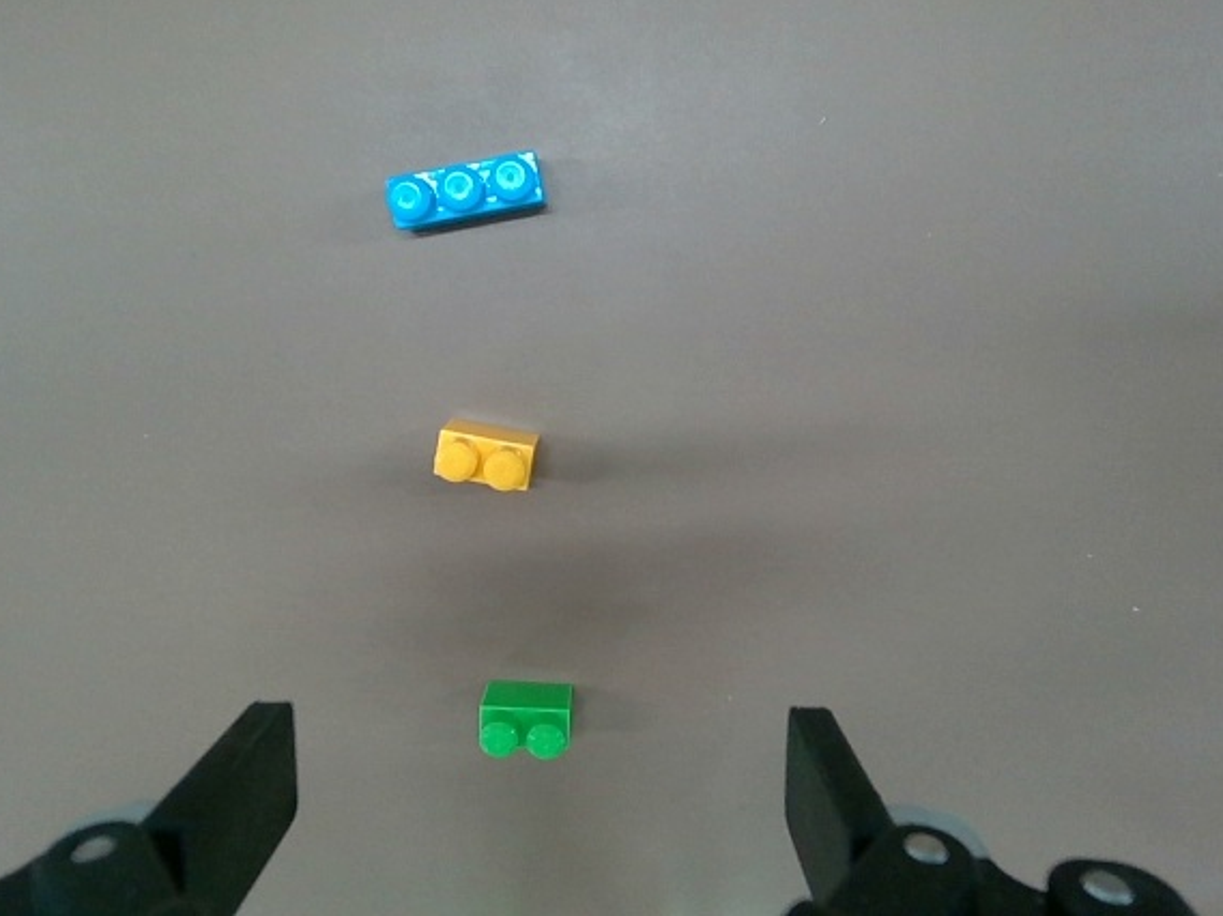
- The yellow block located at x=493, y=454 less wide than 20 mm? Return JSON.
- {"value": false}
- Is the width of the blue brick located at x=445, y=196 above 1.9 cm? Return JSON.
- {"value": true}
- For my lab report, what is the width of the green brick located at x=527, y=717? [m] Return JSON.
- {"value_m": 0.063}
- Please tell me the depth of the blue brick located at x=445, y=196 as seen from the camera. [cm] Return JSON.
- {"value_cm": 50.7}
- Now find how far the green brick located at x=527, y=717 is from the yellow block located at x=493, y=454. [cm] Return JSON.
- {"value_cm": 19.1}
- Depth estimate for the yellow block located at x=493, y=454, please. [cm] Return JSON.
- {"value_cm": 53.8}
